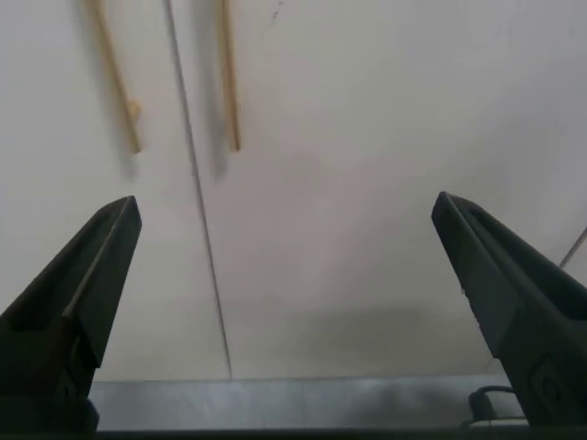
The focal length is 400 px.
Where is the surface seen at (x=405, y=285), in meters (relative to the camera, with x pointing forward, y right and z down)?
(0.481, 0.132, 0.079)

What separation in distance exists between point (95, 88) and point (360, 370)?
0.56 m

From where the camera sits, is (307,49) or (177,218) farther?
(177,218)

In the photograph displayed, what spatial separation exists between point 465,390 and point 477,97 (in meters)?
0.62

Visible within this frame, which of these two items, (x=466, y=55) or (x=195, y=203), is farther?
(x=195, y=203)

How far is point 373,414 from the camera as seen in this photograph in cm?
71.8

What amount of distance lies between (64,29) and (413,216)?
332mm

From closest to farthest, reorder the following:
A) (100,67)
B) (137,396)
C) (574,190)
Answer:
(100,67), (574,190), (137,396)

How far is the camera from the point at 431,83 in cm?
30.1

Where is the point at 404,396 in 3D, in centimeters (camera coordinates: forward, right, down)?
(74.0, 20.4, 32.9)

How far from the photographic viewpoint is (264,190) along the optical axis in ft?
1.16

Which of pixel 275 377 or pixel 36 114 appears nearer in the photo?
pixel 36 114

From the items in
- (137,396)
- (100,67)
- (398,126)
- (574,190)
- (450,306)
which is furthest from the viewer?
(137,396)

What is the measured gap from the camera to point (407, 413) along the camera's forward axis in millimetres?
720

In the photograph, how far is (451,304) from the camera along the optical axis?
0.52 meters

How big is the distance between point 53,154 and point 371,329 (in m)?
0.44

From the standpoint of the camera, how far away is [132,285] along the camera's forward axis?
42.4 cm

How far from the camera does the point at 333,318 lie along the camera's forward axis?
0.52 metres

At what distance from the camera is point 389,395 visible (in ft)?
2.43

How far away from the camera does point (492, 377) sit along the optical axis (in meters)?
0.77

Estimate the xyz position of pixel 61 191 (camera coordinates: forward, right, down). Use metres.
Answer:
(0.324, -0.202, -0.025)

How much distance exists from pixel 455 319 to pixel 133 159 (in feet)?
1.51

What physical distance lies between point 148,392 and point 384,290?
1.587ft
